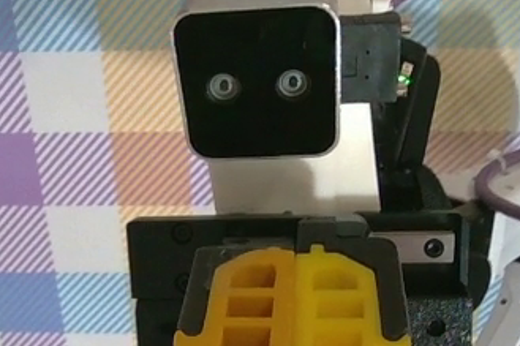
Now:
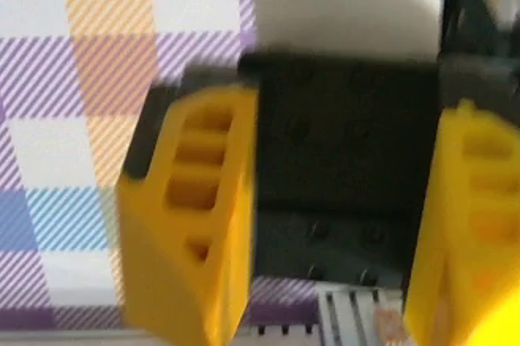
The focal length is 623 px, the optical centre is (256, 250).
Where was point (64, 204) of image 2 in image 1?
[91, 288]
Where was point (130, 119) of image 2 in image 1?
[160, 209]
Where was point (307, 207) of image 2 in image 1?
moved
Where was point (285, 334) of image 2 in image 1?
out of view
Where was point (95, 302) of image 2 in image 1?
out of view
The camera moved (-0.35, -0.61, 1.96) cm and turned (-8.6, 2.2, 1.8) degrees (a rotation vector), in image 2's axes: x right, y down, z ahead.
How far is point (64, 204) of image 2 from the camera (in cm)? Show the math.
In image 1: (91, 288)
Lens distortion: small
With the camera's turn undone = (91, 288) rotated by (8.6, -2.2, -1.8) degrees = (65, 200)
Parallax in y = 200 − 204 = -4 px, too small to triangulate
Depth by eye ≈ 75.1 cm
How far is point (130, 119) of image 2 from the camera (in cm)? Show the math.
In image 1: (160, 209)
Lens distortion: small
With the camera's turn undone = (160, 209) rotated by (8.6, -2.2, -1.8) degrees = (130, 116)
Parallax in y = 116 − 119 = -3 px, too small to triangulate
Depth by eye ≈ 69.3 cm
